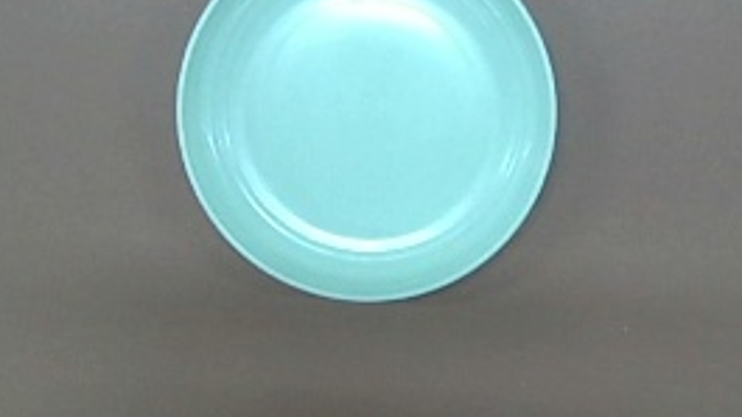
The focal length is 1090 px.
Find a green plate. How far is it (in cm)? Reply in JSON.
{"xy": [368, 99], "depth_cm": 58.0}
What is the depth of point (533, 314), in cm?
59.9
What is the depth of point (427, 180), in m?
0.583
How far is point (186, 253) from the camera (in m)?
0.598
